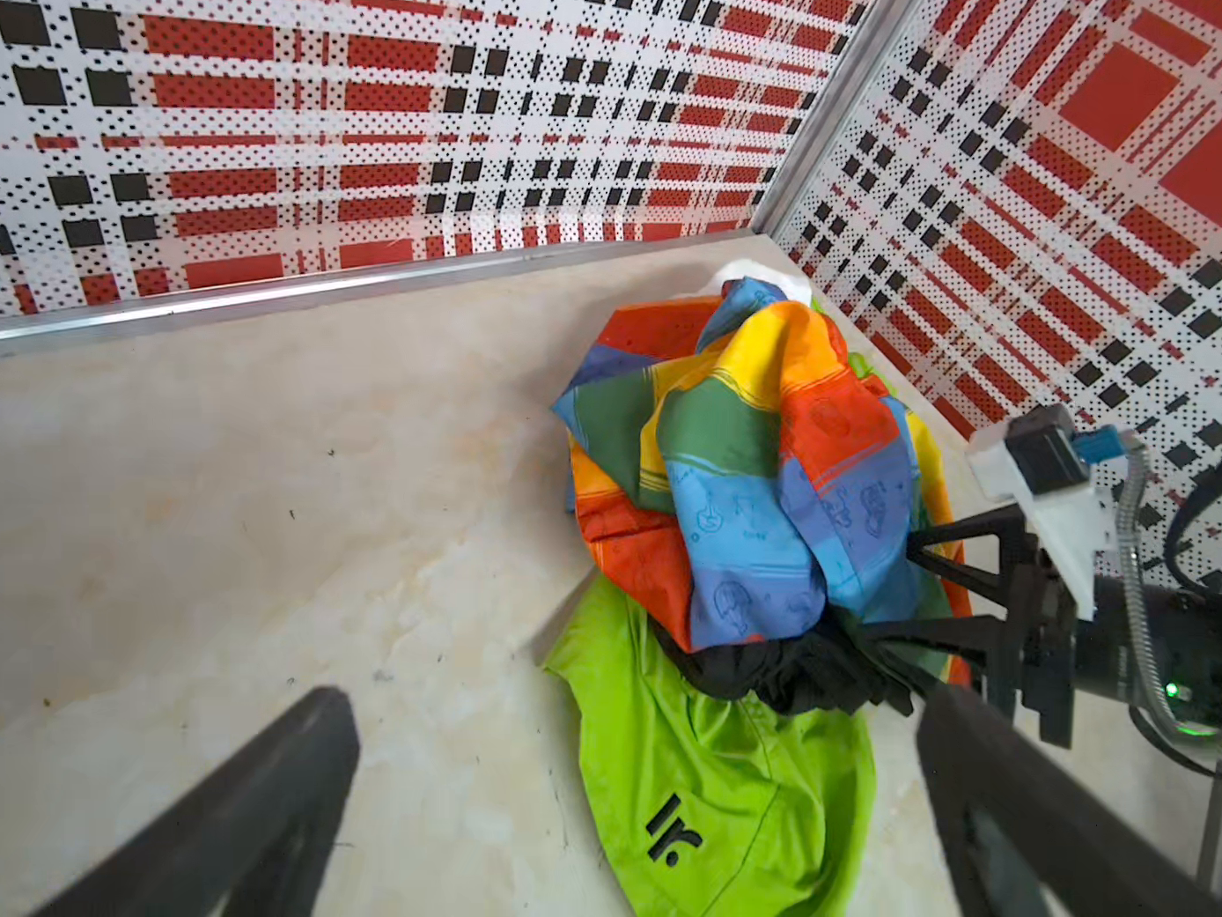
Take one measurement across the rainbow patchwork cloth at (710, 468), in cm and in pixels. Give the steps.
True size ≈ 22.1 cm
Opposite edges: (575, 492), (913, 434)
Size in the image = √((913 - 575)² + (492 - 434)²) = 343 px
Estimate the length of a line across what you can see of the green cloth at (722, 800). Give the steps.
True size ≈ 18.2 cm
Opposite edges: (581, 722), (856, 875)
Size in the image = √((856 - 581)² + (875 - 722)²) = 315 px
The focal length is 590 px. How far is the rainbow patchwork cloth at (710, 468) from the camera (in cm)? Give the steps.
Depth = focal length × true size / size in the image = 590 × 22.1 / 343 = 38.0 cm
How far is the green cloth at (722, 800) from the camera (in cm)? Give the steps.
Depth = focal length × true size / size in the image = 590 × 18.2 / 315 = 34.1 cm
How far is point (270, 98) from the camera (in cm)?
41.6
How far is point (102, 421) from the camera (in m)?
0.367
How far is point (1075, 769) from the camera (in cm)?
46.7
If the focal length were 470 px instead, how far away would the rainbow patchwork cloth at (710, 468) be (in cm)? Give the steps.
Depth = focal length × true size / size in the image = 470 × 22.1 / 343 = 30.3 cm
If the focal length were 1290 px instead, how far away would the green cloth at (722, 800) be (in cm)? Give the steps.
Depth = focal length × true size / size in the image = 1290 × 18.2 / 315 = 74.5 cm
